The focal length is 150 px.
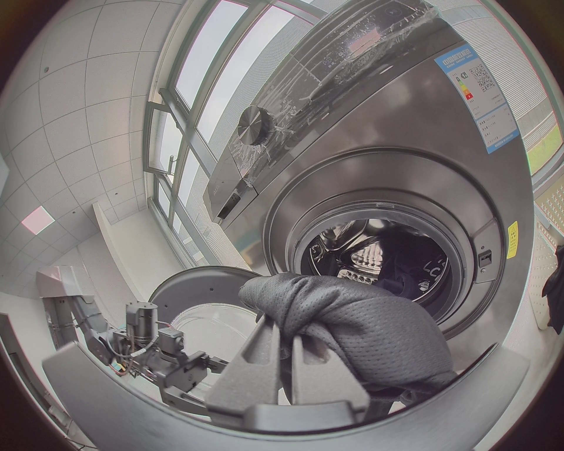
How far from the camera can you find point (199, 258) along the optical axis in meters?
2.99

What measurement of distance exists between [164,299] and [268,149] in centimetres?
38.8

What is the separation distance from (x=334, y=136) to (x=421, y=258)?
467mm

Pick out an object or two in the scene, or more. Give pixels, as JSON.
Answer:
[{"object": "garment", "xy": [358, 324]}]

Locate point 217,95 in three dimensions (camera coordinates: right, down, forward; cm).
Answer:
(-60.8, -121.0, 107.9)

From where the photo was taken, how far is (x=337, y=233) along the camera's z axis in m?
0.57

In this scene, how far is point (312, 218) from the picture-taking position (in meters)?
0.24

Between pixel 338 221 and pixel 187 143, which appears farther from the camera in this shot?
pixel 187 143

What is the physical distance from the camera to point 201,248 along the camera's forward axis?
95.87 inches

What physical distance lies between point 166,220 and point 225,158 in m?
4.03

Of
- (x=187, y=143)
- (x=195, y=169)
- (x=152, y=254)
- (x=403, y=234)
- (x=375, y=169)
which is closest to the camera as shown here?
(x=375, y=169)

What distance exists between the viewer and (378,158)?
5.79 inches

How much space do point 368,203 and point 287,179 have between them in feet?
0.39

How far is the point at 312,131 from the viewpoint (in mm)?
167

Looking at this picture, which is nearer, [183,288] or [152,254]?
[183,288]

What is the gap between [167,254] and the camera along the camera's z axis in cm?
302.7

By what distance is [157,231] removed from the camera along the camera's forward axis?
10.092 ft

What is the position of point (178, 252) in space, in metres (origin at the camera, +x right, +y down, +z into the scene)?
(-2.414, 0.628, 3.099)
